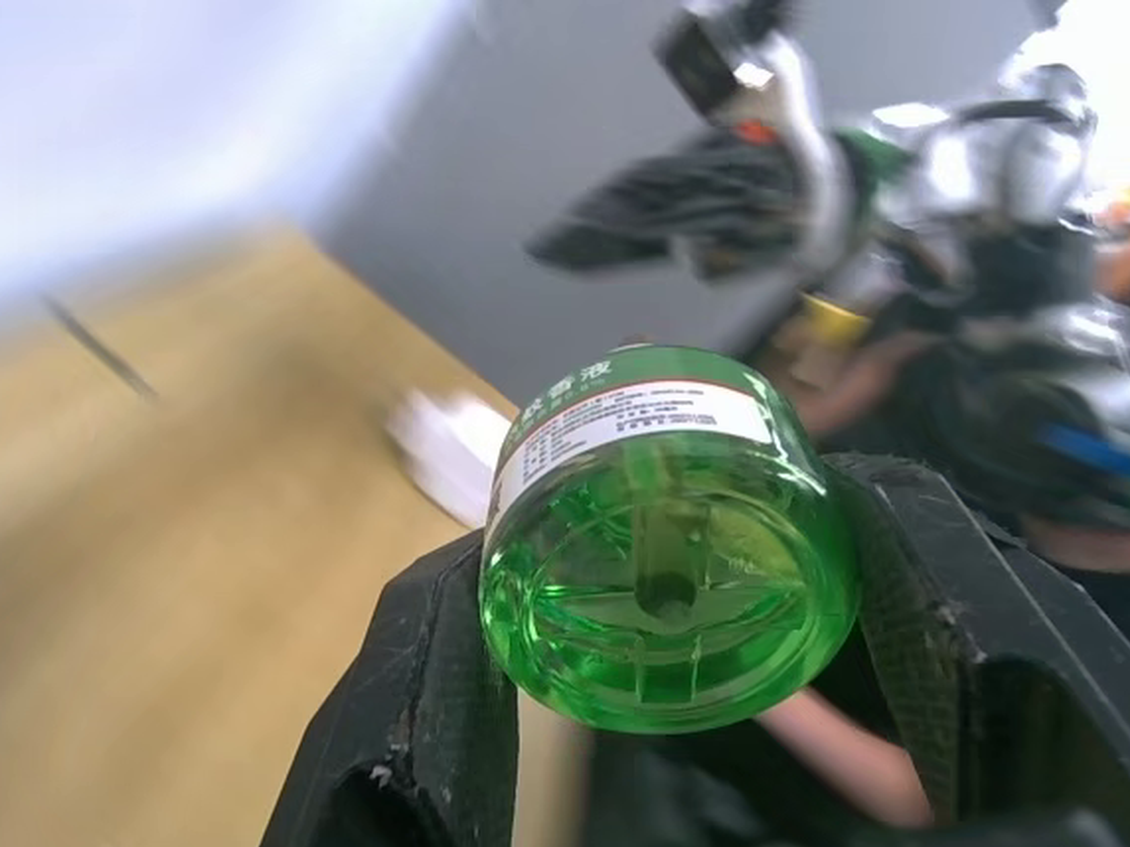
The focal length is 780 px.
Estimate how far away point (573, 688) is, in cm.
9.1
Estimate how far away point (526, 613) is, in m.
0.085
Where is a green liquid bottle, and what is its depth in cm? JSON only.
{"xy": [670, 571], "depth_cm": 8.6}
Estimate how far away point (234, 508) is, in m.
0.420
